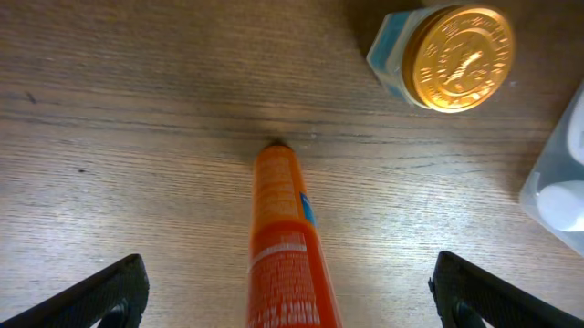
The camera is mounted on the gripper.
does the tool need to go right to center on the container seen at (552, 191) yes
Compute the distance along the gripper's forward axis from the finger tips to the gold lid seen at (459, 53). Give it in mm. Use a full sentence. Along the gripper's pointing direction, the gold lid seen at (459, 53) lies ahead of the fingertips by 46mm.
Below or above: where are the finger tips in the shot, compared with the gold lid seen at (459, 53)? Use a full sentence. The finger tips appear below the gold lid seen at (459, 53) in the shot.
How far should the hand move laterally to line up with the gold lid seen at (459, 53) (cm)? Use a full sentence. The lateral shift required before the jaws line up with the gold lid seen at (459, 53) is 6cm right.
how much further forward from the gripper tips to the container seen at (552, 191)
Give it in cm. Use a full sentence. To be level with the container seen at (552, 191), the gripper must still advance 8cm.
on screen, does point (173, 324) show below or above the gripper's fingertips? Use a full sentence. In the picture, point (173, 324) is below the gripper's fingertips.
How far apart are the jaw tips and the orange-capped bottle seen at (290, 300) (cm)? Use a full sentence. Distance from the claw tips to the orange-capped bottle seen at (290, 300) is estimated at 2cm.
